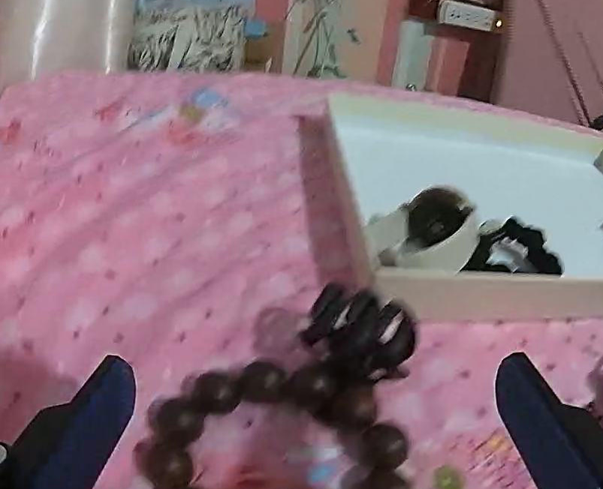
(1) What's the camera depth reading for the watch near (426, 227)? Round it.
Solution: 11 inches
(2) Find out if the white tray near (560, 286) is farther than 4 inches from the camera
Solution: Yes
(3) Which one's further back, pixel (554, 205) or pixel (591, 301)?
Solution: Pixel (554, 205)
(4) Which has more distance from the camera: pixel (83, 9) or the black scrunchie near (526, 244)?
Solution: Pixel (83, 9)
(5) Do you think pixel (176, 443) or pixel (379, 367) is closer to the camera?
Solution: Pixel (176, 443)
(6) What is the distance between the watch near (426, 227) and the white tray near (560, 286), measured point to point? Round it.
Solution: 3 inches
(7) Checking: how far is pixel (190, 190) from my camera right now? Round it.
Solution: 12 inches
